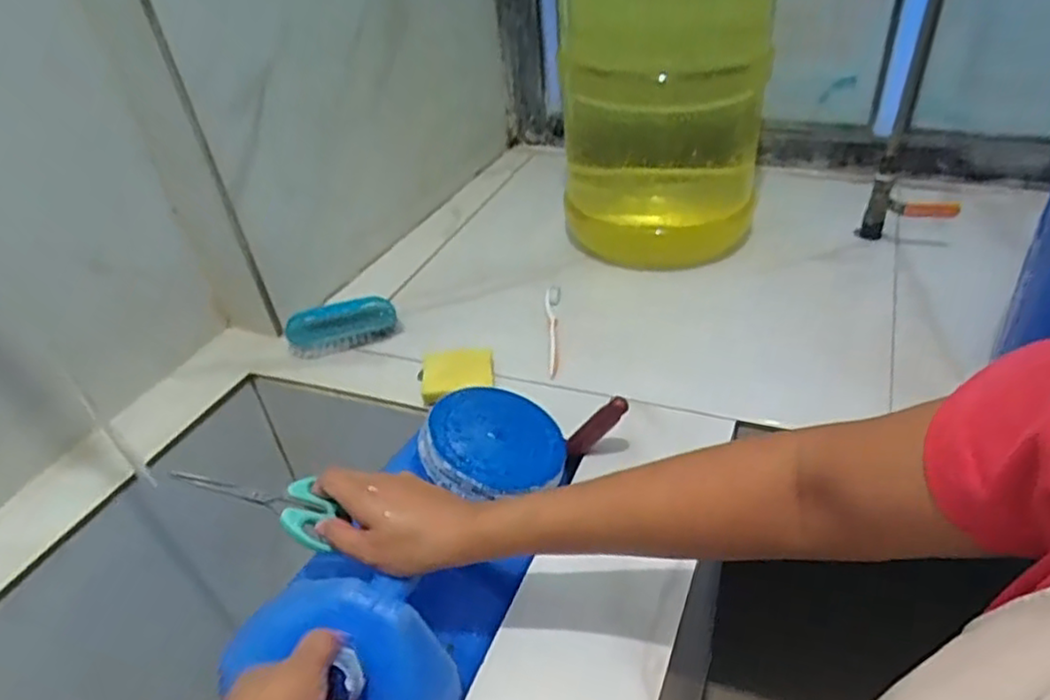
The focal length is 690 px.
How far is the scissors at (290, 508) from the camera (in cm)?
46.9
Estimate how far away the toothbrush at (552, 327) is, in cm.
81.1
